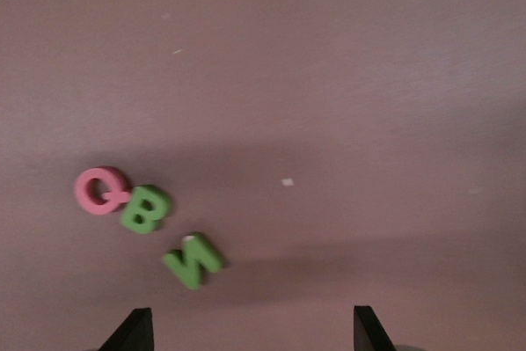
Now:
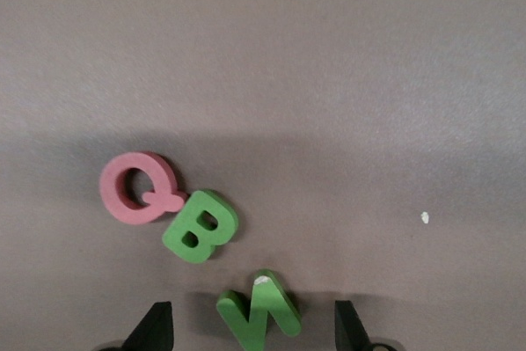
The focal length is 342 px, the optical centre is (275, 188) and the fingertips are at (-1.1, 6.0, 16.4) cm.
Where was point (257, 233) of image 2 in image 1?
[184, 209]
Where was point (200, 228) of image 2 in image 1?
[143, 210]
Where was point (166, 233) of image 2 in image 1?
[122, 217]
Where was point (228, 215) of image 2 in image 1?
[159, 200]
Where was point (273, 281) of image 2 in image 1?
[198, 238]
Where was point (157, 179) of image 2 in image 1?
[112, 183]
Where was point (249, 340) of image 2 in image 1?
[187, 279]
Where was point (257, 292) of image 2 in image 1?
[186, 247]
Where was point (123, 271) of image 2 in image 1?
[99, 247]
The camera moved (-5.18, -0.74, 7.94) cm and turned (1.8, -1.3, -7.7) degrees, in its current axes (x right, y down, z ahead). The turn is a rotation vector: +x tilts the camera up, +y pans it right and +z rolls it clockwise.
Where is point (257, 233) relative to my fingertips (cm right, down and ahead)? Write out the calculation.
In image 1: (184, 209)
Lens distortion: small
Corrected for the turn = (184, 209) rotated by (-1.8, 1.3, 7.7) degrees = (189, 208)
Shift in x = 189 − 257 = -68 px
Pixels from centre = 189 − 275 = -86 px
Depth = (focal length × move right − pixels from centre × move ahead) ÷ shift = (342 × (-5.18) − (-86) × 7.94) ÷ (-68) = (-1771.56 − (-682.84)) ÷ (-68) = -1088.72 ÷ (-68) = 16.0 cm
Right of the camera = (x − centre x) × depth ÷ focal length = (257 − 275) × 16.0 ÷ 342 = -0.8 cm
Down from the camera = (y − centre y) × depth ÷ focal length = (233 − 188) × 16.0 ÷ 342 = 2.1 cm
From the fingertips = (right, down, depth) − fingertips = (-0.8, 2.1, 16.0) − (-1.1, 6.0, 16.4) = (0.3, -3.9, -0.4) cm
Would closing now pinch that exact spot? no
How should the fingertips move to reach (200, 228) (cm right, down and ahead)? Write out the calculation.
In image 1: (143, 210)
Lens distortion: small
Corrected for the turn = (143, 210) rotated by (-1.8, 1.3, 7.7) degrees = (149, 203)
Shift in x = 149 − 200 = -51 px
Pixels from centre = 149 − 275 = -126 px
Depth = (focal length × move right − pixels from centre × move ahead) ÷ shift = (342 × (-5.18) − (-126) × 7.94) ÷ (-51) = (-1771.56 − (-1000.44)) ÷ (-51) = -771.12 ÷ (-51) = 15.1 cm
Right of the camera = (x − centre x) × depth ÷ focal length = (200 − 275) × 15.1 ÷ 342 = -3.3 cm
Down from the camera = (y − centre y) × depth ÷ focal length = (228 − 188) × 15.1 ÷ 342 = 1.8 cm
From the fingertips = (right, down, depth) − fingertips = (-3.3, 1.8, 15.1) − (-1.1, 6.0, 16.4) = (-2.2, -4.2, -1.3) cm
Would closing now pinch that exact spot? no
